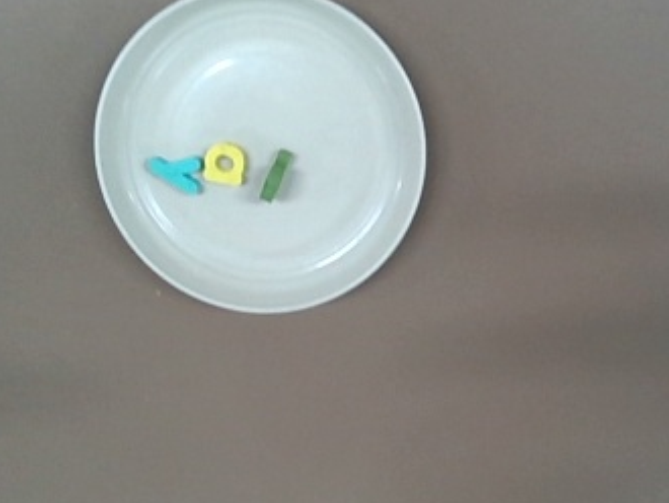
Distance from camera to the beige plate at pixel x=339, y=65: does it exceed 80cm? No.
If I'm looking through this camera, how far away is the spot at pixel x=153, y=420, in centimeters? 55.6cm.
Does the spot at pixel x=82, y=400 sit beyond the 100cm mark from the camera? No.
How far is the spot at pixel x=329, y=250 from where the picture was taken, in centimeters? 51.2cm.
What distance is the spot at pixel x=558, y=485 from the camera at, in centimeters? 56.6cm.
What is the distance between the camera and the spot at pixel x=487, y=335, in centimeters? 53.5cm.
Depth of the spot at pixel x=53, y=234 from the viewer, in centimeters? 52.1cm.
